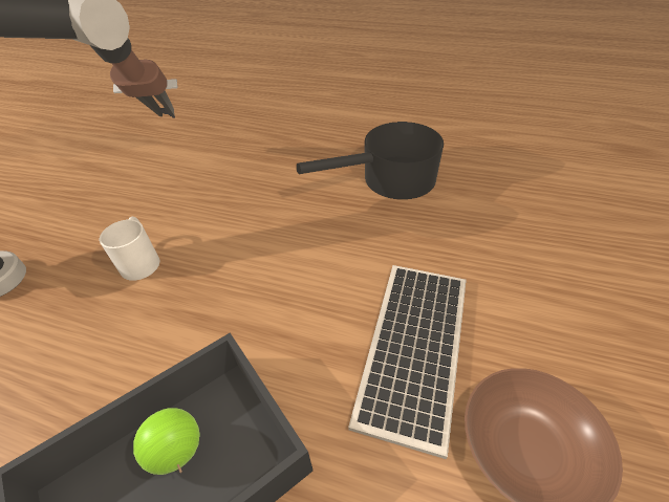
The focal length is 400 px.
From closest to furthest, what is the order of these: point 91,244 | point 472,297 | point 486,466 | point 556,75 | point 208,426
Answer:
point 486,466
point 208,426
point 472,297
point 91,244
point 556,75

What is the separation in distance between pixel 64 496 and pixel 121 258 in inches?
14.12

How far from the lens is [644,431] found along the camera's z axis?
531 mm

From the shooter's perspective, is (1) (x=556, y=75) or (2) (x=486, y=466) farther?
(1) (x=556, y=75)

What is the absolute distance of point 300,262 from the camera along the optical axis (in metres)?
0.763

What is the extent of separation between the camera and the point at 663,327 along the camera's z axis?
2.090ft

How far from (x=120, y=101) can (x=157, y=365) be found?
3.295ft

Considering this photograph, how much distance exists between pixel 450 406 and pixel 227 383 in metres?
0.322

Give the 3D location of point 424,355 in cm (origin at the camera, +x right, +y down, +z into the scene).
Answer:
(13.4, 15.7, 60.0)

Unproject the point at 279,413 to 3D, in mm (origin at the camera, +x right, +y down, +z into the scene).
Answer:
(-67, 199, 490)

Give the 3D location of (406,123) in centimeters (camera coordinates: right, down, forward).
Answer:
(16.6, -29.5, 92.6)

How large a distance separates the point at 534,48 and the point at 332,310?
4.367 feet

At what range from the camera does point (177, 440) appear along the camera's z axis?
0.479 m

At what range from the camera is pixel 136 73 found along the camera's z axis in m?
0.731

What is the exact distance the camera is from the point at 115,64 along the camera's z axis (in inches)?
27.30

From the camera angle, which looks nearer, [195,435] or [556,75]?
[195,435]

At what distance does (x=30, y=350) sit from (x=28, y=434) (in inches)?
5.84

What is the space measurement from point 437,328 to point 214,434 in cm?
36.0

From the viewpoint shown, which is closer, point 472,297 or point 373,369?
point 373,369

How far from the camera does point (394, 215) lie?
0.846 metres

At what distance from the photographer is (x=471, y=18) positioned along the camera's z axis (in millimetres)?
1690

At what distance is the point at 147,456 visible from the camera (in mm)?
469

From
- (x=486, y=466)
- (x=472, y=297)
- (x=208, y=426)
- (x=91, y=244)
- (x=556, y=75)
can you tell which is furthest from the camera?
(x=556, y=75)
